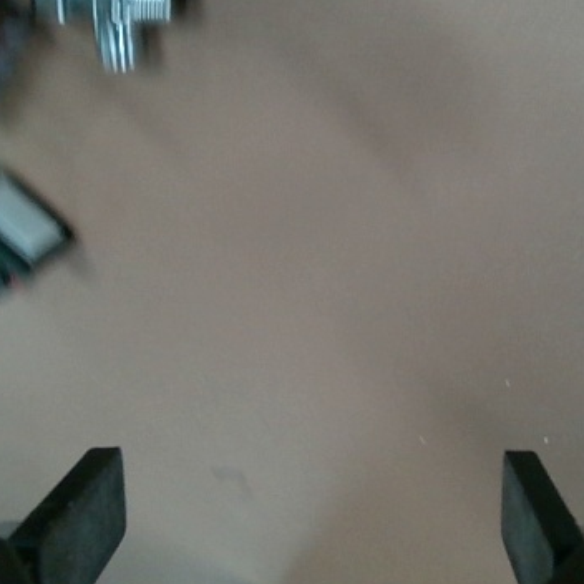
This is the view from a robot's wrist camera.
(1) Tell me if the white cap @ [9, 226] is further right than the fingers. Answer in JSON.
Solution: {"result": false}
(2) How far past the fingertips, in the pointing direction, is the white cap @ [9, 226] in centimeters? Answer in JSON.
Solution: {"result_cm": 14.1}
